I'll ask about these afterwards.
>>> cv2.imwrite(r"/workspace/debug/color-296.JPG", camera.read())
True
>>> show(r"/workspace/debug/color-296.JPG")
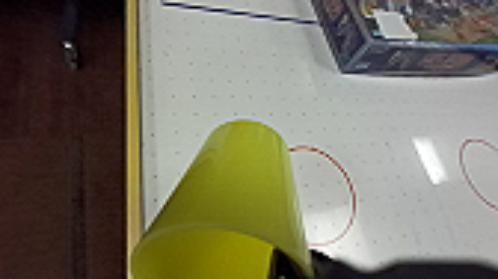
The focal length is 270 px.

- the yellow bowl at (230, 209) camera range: 0.107 meters
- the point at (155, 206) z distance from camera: 0.280 meters
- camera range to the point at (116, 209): 0.951 meters
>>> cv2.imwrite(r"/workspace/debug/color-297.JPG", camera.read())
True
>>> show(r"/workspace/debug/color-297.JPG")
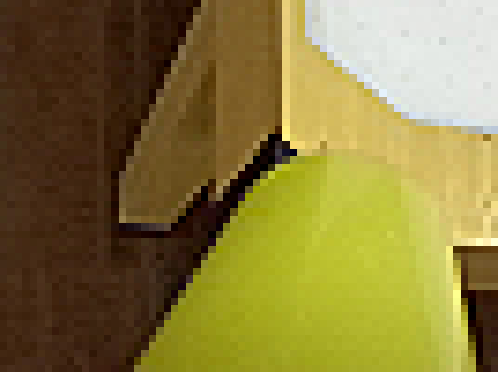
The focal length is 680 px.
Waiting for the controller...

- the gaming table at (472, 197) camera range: 0.330 meters
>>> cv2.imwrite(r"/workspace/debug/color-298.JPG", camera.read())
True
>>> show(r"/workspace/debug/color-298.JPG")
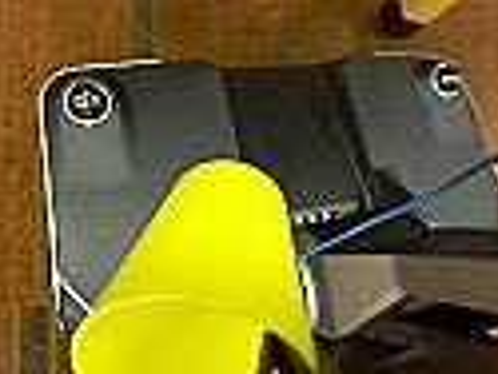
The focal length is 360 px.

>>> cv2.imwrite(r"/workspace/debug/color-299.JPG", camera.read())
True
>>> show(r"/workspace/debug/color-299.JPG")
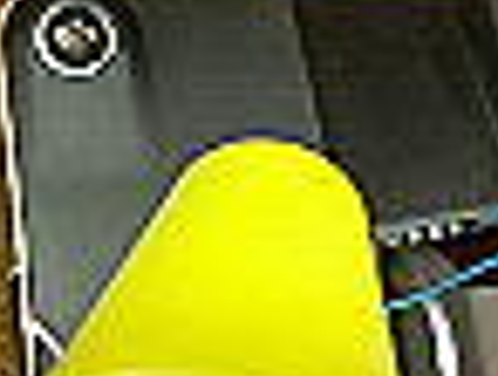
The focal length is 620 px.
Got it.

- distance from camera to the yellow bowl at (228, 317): 0.119 meters
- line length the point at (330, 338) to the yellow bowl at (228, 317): 0.020 meters
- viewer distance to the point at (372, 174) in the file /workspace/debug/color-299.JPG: 0.506 meters
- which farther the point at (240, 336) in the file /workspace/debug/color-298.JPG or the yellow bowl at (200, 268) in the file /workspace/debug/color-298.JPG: the point at (240, 336) in the file /workspace/debug/color-298.JPG
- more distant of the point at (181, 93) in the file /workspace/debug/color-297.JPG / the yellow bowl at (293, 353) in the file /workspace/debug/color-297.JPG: the point at (181, 93) in the file /workspace/debug/color-297.JPG
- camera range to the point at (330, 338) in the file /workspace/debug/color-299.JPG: 0.118 meters
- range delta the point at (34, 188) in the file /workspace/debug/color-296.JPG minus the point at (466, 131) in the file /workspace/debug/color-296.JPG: 0.443 meters
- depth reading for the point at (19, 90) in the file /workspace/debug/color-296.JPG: 1.029 meters
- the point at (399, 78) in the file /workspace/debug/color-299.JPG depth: 0.543 meters
